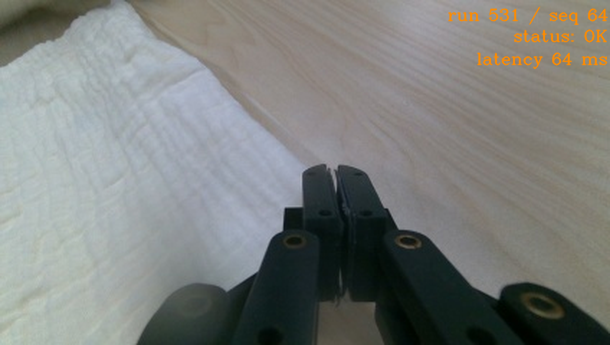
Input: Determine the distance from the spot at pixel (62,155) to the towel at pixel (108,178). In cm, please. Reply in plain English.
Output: Around 4.1 centimeters, point to point.
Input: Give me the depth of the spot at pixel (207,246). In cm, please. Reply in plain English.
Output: 12.6 centimeters from the camera.
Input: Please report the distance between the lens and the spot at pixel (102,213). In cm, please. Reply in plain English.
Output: That's 14.5 centimeters.
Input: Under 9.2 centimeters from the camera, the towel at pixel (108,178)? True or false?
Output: false
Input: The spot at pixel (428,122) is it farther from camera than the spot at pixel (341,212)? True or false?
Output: true
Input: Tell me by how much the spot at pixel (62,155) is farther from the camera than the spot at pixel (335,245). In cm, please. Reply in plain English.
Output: Roughly 9.5 centimeters.
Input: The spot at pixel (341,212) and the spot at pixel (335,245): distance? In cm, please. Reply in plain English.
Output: It comes to 1.1 centimeters.
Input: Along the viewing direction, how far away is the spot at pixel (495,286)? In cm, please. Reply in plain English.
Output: Estimated at 10.3 centimeters.
